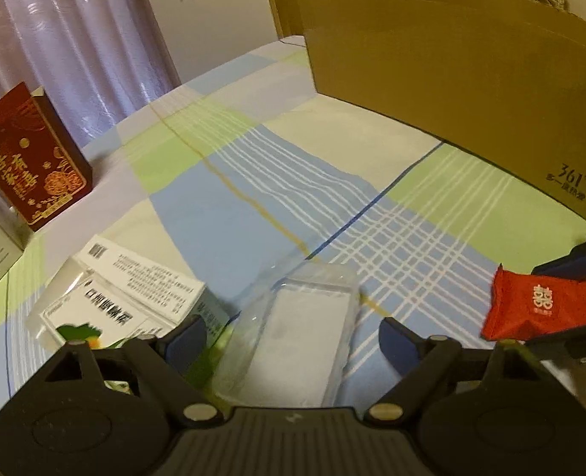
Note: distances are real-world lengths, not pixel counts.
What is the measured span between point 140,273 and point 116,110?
1295 mm

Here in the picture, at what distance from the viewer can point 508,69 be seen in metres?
0.160

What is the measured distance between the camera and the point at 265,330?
18.0cm

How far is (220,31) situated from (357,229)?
0.811 metres

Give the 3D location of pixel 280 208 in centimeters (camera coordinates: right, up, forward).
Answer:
(-1.0, 2.3, 24.3)

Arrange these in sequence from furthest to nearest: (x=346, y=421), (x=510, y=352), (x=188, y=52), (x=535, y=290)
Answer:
(x=188, y=52) > (x=535, y=290) > (x=510, y=352) > (x=346, y=421)

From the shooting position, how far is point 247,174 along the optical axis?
0.918 ft

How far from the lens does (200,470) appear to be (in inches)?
1.66

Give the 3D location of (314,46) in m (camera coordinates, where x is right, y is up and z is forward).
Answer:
(0.024, 0.215, 0.309)

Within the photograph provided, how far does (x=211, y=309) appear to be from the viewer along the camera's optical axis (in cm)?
17.0

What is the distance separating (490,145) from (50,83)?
140.9cm

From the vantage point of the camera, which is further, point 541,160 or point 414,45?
point 414,45

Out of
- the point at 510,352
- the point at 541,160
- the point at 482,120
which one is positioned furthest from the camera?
the point at 482,120

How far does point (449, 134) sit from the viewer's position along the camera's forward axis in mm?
249

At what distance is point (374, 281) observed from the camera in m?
0.186

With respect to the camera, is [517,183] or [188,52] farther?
[188,52]

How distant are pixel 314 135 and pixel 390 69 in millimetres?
100

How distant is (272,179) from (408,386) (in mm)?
222

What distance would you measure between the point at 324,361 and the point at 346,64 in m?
0.283

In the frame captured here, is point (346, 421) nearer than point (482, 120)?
Yes

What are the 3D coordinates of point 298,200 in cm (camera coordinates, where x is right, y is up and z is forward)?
(0.4, 2.9, 24.3)

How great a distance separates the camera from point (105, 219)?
286 mm

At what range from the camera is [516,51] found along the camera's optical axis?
145 mm
